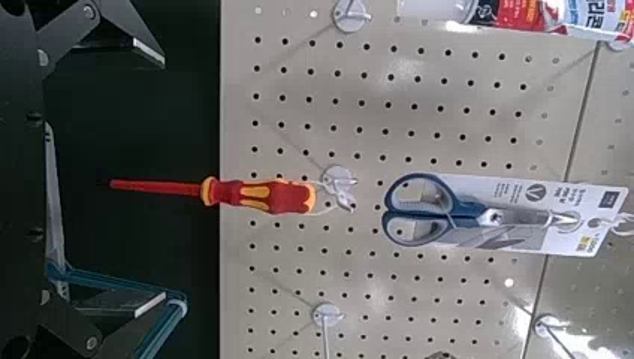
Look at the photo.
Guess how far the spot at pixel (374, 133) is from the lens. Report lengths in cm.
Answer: 36.1 centimetres
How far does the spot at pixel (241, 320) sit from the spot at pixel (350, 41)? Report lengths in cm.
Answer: 35.8 centimetres
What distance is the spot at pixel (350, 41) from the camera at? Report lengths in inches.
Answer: 13.4 inches
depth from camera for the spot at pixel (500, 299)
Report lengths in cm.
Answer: 40.5 centimetres
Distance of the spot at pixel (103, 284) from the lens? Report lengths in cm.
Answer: 28.1 centimetres
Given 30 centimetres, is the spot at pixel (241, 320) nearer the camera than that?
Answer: Nope
